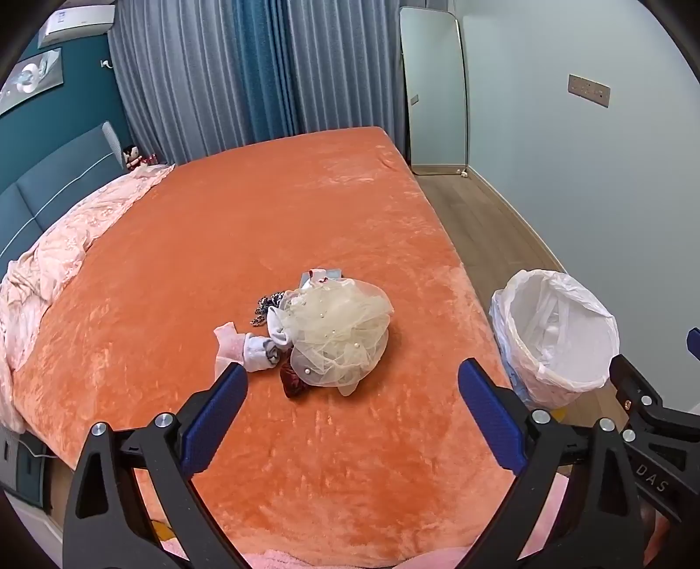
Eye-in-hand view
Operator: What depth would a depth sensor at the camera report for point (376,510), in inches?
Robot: 8.7
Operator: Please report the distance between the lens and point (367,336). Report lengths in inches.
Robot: 13.1
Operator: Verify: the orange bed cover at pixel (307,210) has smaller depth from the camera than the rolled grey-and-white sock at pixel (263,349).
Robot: nope
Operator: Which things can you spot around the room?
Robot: Bed, curtains, mirror, lined bin, air conditioner, wall socket, small pile of fabric items, gripper
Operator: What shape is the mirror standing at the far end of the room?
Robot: Tall rectangle with rounded corners
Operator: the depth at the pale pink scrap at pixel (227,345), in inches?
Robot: 13.6
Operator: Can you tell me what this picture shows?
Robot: A two-jawed gripper reaches over a bed in a bedroom, where a small pile of soft items sits near the middle, with curtains, a mirror and a lined bin around it.
